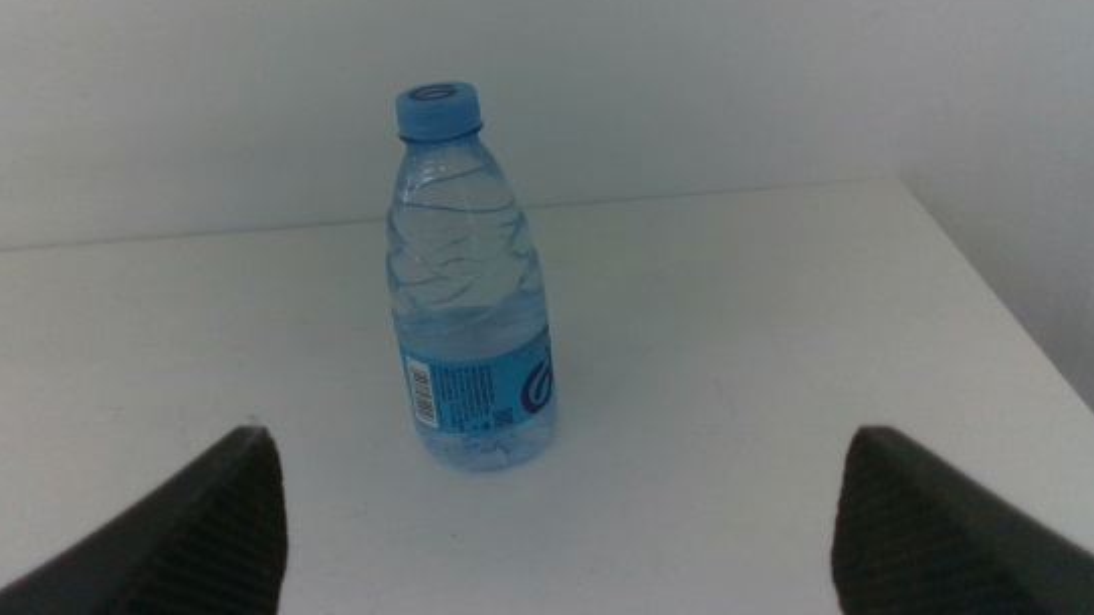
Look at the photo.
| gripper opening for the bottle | 0.062 m |
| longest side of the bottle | 0.161 m |
